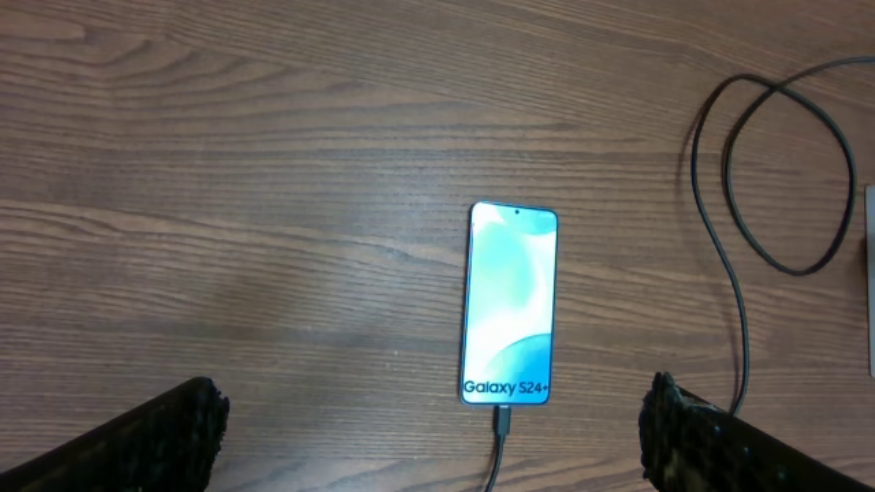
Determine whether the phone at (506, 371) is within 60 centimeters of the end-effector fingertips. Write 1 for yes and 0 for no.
1

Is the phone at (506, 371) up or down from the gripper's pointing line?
down

